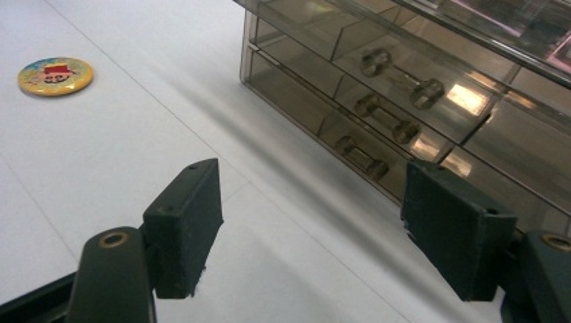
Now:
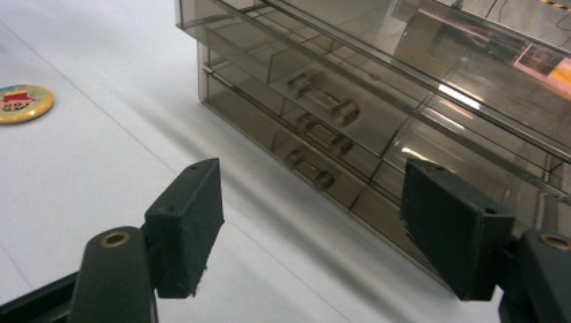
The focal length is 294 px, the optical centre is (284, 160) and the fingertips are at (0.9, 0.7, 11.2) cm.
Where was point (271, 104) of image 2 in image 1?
[323, 85]
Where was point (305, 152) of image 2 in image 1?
[357, 138]
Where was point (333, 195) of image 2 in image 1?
[384, 186]
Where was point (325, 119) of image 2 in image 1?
[399, 100]
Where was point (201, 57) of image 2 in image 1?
[247, 33]
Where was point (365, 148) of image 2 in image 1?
[443, 134]
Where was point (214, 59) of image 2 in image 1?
[264, 35]
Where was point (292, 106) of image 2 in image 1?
[350, 87]
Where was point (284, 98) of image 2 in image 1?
[342, 78]
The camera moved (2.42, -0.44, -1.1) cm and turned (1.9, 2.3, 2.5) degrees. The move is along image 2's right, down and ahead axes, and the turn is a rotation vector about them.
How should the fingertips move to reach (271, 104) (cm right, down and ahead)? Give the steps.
In image 1: (323, 85)
Lens distortion: small
Corrected for the turn = (323, 85) rotated by (-1.9, -2.3, -2.5) degrees = (308, 94)
Disparity in x = 308 - 271 = 37 px
Pixels from centre = 308 - 284 = 24 px
Depth = (focal length × move right - pixels from centre × move ahead) / disparity = (294 × 2.42 - 24 × (-1.1)) / 37 = (711.48 - (-26.4)) / 37 = 737.88 / 37 = 19.9 cm
Right of the camera = (x - centre x) × depth / focal length = (271 - 284) × 19.9 / 294 = -0.9 cm
Down from the camera = (y - centre y) × depth / focal length = (104 - 160) × 19.9 / 294 = -3.8 cm
From the fingertips = (right, down, depth) - fingertips = (-0.9, -3.8, 19.9) - (0.9, 0.7, 11.2) = (-1.8, -4.5, 8.7) cm
Between the fingers? no
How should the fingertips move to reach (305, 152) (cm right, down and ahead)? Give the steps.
In image 1: (357, 138)
Lens distortion: small
Corrected for the turn = (357, 138) rotated by (-1.9, -2.3, -2.5) degrees = (344, 145)
Disparity in x = 344 - 305 = 39 px
Pixels from centre = 344 - 284 = 60 px
Depth = (focal length × move right - pixels from centre × move ahead) / disparity = (294 × 2.42 - 60 × (-1.1)) / 39 = (711.48 - (-66)) / 39 = 777.48 / 39 = 19.9 cm
Right of the camera = (x - centre x) × depth / focal length = (305 - 284) × 19.9 / 294 = 1.4 cm
Down from the camera = (y - centre y) × depth / focal length = (152 - 160) × 19.9 / 294 = -0.5 cm
From the fingertips = (right, down, depth) - fingertips = (1.4, -0.5, 19.9) - (0.9, 0.7, 11.2) = (0.5, -1.2, 8.7) cm
Between the fingers? no
